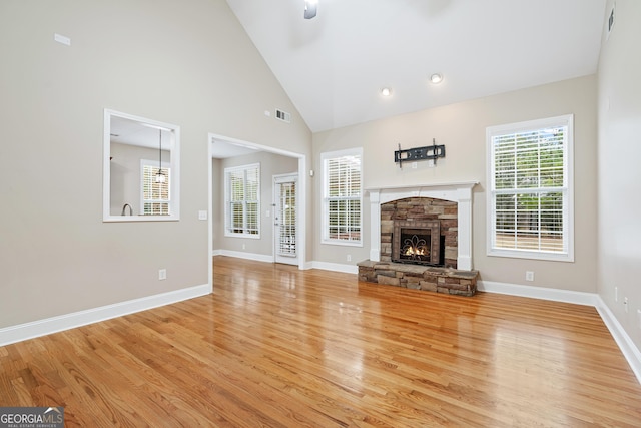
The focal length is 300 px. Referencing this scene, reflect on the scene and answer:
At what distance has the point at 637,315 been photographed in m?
2.25

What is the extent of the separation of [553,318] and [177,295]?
4656 mm

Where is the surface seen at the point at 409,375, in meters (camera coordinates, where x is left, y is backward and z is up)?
(-0.65, -2.22, -1.18)

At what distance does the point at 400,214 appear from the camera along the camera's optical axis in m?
5.43

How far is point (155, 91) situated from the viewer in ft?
12.7

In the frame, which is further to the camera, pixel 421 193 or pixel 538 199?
pixel 421 193

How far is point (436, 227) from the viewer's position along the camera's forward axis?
16.5ft

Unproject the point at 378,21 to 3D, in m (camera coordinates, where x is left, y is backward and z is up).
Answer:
(-0.81, -4.27, 2.70)

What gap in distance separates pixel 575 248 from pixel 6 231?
6413 mm

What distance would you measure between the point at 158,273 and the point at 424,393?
11.3ft

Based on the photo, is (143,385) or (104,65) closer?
(143,385)

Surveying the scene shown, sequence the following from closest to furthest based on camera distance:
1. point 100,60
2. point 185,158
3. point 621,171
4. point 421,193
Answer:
point 621,171, point 100,60, point 185,158, point 421,193

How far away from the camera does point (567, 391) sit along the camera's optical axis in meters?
2.03

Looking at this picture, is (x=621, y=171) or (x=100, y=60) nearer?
(x=621, y=171)

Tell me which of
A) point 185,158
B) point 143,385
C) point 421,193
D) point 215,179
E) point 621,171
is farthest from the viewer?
point 215,179

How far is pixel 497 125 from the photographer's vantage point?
4.57 m

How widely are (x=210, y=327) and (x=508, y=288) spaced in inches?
163

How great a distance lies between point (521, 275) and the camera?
4391mm

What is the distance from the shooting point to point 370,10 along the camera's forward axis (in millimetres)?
4172

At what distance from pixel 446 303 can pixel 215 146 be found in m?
5.70

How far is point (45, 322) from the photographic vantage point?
3.01 metres

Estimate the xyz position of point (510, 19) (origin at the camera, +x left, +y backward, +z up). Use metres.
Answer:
(-2.33, -3.72, 2.38)

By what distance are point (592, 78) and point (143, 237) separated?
20.1ft
